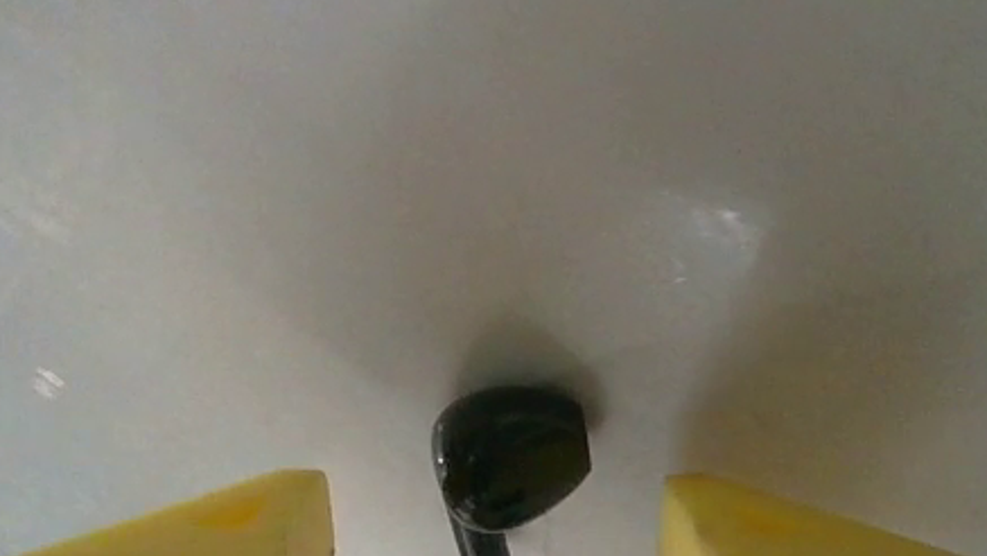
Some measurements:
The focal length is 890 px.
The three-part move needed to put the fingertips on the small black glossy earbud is 0.1 cm to the right, 1.1 cm up and 0.2 cm back.
